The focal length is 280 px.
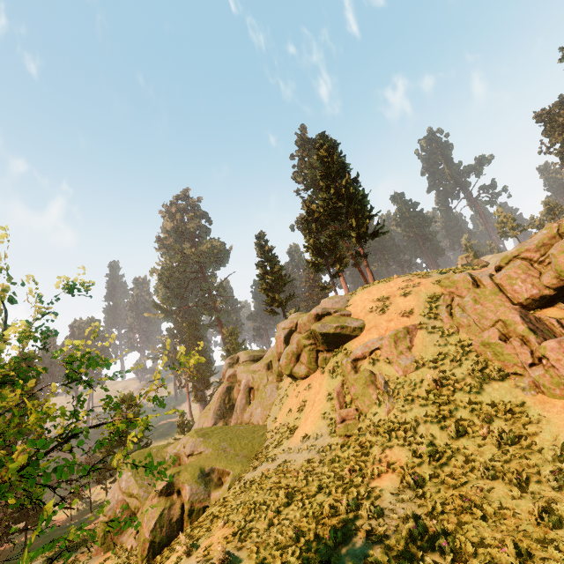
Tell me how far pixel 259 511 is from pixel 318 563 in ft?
13.1

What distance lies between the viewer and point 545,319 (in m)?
11.5

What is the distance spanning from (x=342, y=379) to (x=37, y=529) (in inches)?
573

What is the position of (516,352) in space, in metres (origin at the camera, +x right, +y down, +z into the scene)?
(8.61, 2.60, 10.34)

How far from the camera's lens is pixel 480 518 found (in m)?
7.31

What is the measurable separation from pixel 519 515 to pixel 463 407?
3855mm

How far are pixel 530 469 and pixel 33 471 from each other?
36.7 feet

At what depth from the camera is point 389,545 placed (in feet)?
24.4

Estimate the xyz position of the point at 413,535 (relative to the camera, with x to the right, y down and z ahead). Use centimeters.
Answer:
(351, 675, 751)

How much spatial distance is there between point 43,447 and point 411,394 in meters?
12.6

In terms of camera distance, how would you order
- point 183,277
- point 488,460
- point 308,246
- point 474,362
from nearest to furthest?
point 488,460 < point 474,362 < point 308,246 < point 183,277

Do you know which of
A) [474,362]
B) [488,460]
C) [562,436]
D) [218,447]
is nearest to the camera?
[562,436]

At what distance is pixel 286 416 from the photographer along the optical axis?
747 inches

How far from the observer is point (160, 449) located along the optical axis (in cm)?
2359

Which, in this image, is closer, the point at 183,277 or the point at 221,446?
the point at 221,446

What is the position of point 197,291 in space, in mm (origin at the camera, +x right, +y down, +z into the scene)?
(-23688, 2604, 79375)

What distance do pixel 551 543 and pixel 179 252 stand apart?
6849 cm

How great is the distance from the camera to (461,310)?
13938mm

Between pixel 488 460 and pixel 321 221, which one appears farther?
pixel 321 221

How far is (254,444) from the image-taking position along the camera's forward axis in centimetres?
1889

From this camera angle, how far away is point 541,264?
42.0 ft

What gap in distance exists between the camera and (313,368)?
1855 cm
